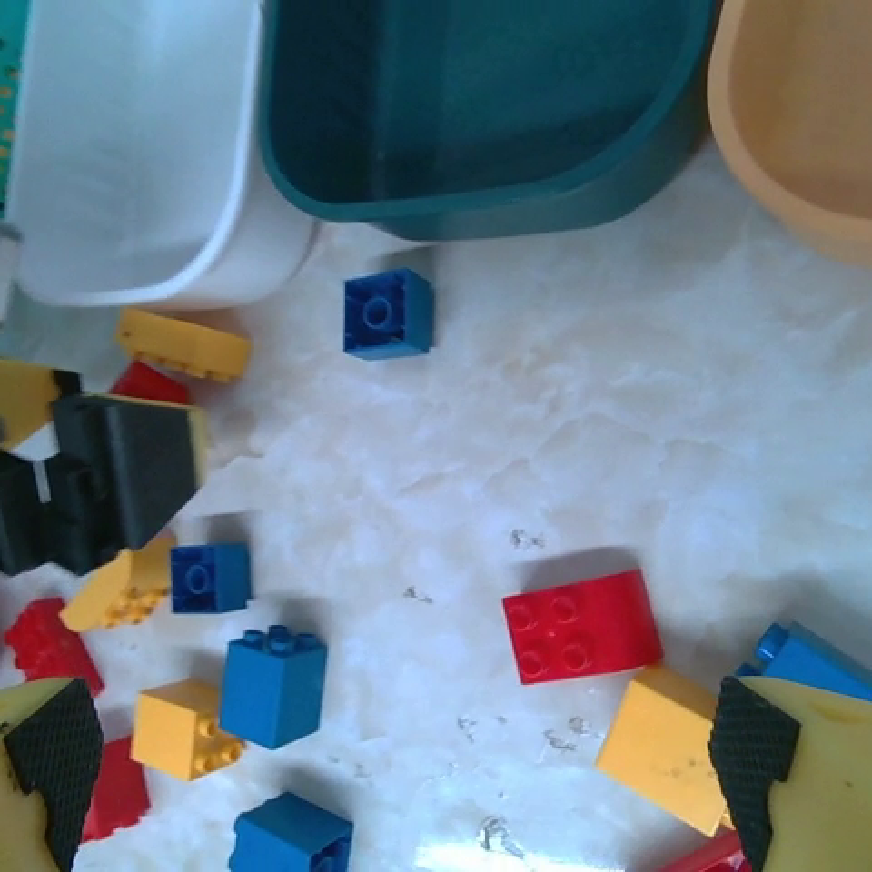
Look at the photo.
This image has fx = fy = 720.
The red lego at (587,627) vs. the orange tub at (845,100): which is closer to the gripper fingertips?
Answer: The red lego.
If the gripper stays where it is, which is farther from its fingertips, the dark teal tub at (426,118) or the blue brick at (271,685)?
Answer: The dark teal tub.
